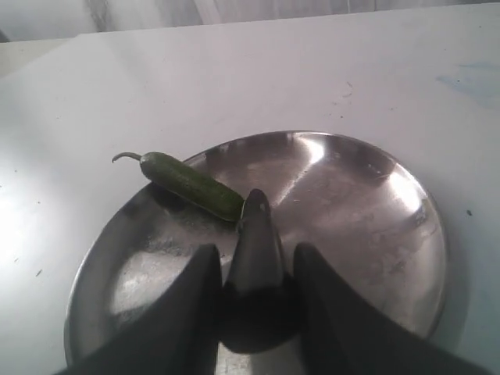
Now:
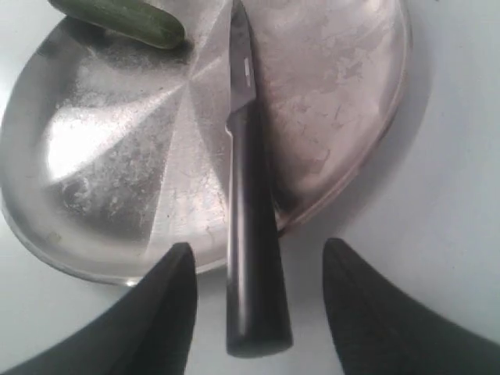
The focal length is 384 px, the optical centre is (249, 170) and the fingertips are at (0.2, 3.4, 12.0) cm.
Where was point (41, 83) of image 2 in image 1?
[118, 238]
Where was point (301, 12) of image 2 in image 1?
[350, 206]
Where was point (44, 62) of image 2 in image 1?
[126, 220]
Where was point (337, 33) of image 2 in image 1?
[381, 230]
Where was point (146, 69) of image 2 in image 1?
[211, 236]
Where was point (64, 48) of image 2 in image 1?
[144, 208]
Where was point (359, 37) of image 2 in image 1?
[402, 238]
